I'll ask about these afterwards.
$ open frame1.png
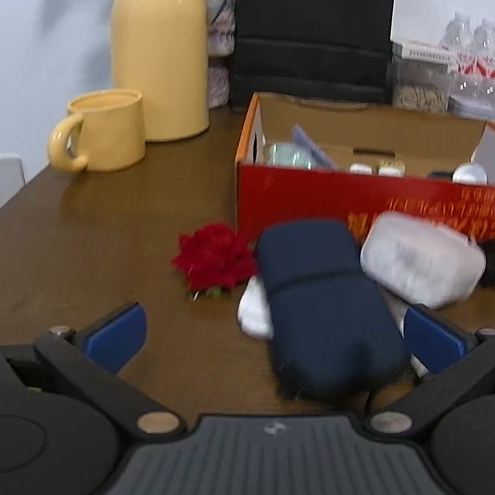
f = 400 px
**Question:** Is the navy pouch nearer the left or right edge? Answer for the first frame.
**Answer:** right

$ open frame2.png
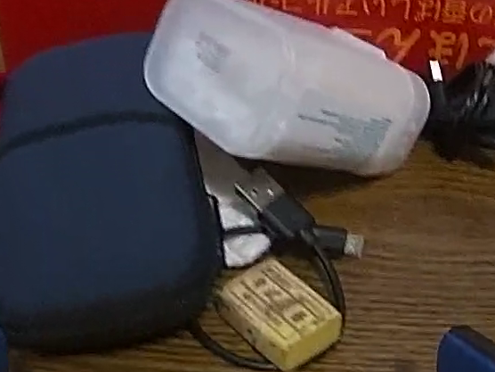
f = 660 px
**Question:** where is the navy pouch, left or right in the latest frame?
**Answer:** left

